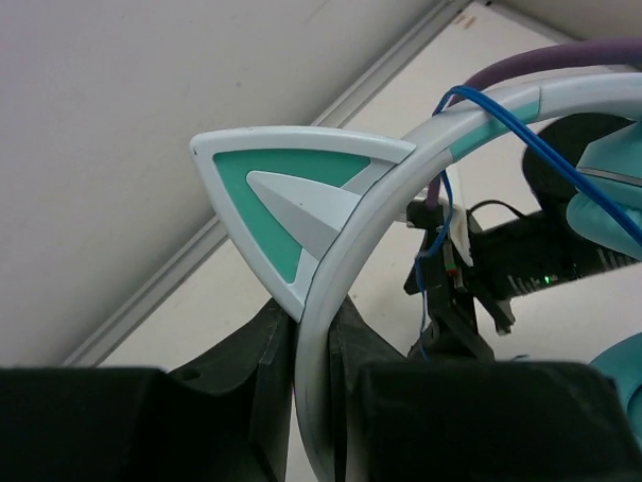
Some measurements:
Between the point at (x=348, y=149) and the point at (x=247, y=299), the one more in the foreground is the point at (x=348, y=149).
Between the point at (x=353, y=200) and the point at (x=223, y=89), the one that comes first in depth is the point at (x=353, y=200).
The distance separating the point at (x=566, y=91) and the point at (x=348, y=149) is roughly 53 millimeters.
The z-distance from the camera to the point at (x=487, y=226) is 580 millimeters.
